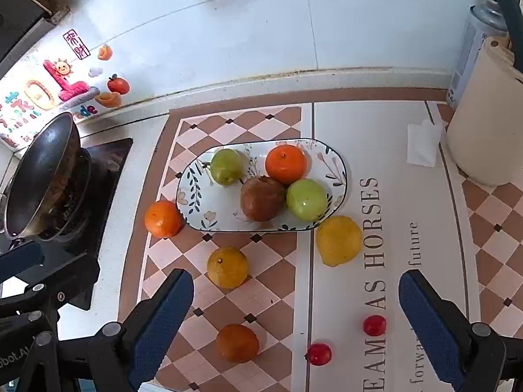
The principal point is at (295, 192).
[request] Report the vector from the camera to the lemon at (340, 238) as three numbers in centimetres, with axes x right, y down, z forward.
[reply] [5.4, 5.1, 32.8]
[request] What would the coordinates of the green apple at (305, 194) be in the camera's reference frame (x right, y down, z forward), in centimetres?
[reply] [1.3, -0.3, 36.0]
